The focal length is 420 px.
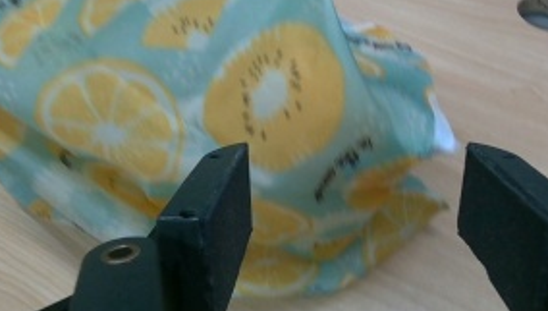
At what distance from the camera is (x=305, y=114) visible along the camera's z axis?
0.157 m

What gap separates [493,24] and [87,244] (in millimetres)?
314

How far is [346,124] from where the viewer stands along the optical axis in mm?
154

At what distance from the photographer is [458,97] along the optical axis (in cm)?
26.7

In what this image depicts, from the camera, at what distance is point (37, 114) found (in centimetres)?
19.0

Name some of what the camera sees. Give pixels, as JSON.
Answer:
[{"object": "cloth", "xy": [280, 97]}]

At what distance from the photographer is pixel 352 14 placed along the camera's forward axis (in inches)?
12.86

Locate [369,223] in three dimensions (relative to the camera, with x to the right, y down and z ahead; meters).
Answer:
(0.044, 0.031, 0.190)

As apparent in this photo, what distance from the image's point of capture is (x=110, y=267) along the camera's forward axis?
0.067m

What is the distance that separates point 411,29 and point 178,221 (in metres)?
0.288

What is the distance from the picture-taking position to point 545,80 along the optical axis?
0.877 ft

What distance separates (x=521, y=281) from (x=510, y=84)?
0.238 meters

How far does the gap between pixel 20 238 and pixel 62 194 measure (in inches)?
2.38

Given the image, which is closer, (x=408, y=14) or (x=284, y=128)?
(x=284, y=128)

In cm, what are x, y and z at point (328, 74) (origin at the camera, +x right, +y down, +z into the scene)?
(2.1, -3.0, 15.5)

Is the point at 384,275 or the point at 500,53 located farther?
the point at 500,53

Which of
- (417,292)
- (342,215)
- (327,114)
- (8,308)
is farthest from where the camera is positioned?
(8,308)

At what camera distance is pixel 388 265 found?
20.9 centimetres
